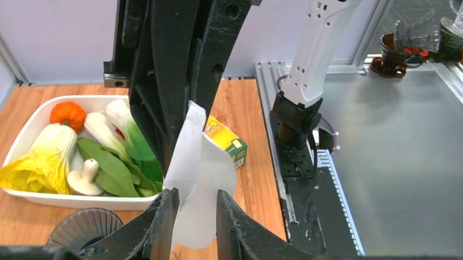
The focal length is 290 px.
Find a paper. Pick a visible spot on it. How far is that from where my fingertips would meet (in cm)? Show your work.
Where the fingertips would meet: at (194, 196), depth ≈ 14.9 cm
Paper: at (200, 174), depth ≈ 15.2 cm
Ahead = object depth − fingertip depth = 15.2 − 14.9 = 0.3 cm
Right of the fingertips ≈ 0.3 cm
Down from the fingertips ≈ -1.1 cm
Total distance = √(ahead² + right² + down²) = √(0.3² + 0.3² + (-1.1)²) = 1.2 cm
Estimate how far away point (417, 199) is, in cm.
57.3
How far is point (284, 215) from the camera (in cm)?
56.7
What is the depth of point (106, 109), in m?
0.66
